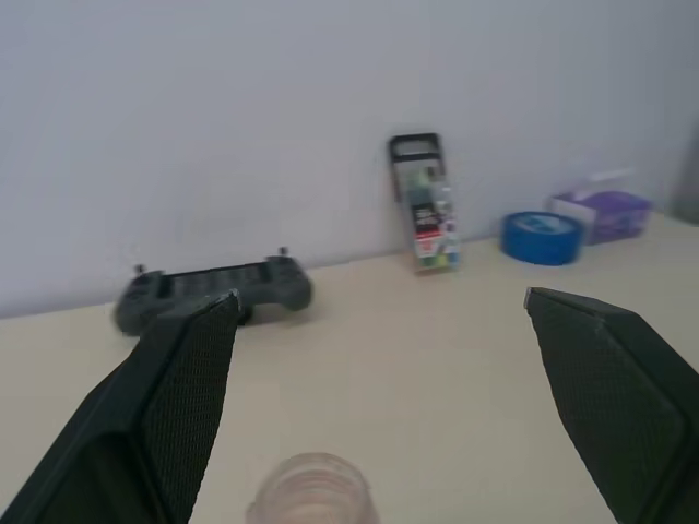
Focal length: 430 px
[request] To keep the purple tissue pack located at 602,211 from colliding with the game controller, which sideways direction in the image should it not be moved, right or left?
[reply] left
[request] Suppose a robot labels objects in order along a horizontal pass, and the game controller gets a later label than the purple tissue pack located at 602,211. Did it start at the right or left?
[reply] right
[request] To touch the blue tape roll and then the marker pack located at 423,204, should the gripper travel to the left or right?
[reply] left
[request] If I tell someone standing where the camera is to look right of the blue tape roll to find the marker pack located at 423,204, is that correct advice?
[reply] no
